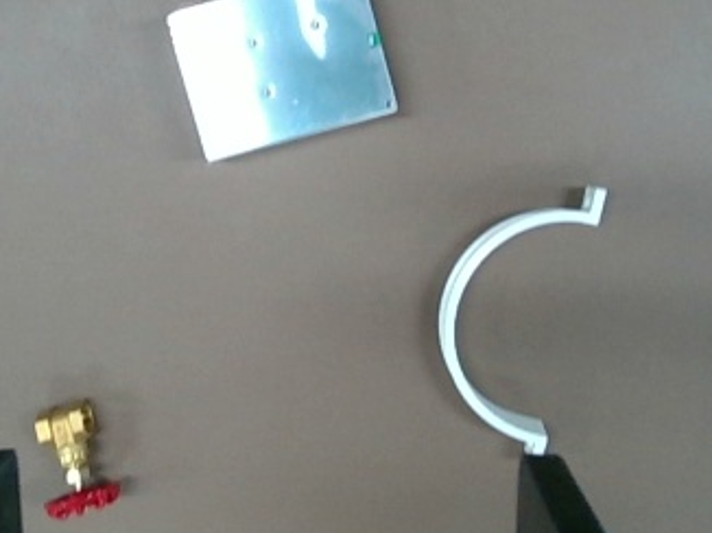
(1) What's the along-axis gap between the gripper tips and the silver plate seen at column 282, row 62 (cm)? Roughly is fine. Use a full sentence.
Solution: The axial distance from the jaws to the silver plate seen at column 282, row 62 is 40 cm.
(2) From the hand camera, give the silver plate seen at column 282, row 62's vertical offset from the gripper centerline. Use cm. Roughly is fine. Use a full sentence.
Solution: Measured in the wrist cam image, the silver plate seen at column 282, row 62's vertical distance from the end effector's aim line is 10 cm up.
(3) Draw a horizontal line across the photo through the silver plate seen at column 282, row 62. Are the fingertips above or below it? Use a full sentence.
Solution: In the photo, the fingertips are below the silver plate seen at column 282, row 62.
